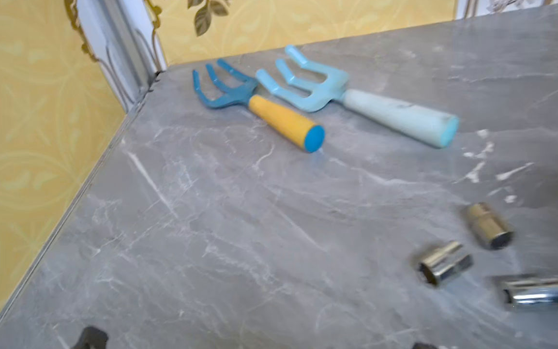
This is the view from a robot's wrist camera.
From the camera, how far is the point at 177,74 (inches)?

approximately 18.5 inches

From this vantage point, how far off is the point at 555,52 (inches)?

approximately 13.7 inches

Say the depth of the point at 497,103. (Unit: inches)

approximately 12.1 inches

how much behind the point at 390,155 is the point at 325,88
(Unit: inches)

approximately 2.8 inches

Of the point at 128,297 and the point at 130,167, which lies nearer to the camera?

the point at 128,297

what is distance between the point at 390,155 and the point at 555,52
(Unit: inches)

approximately 8.3 inches

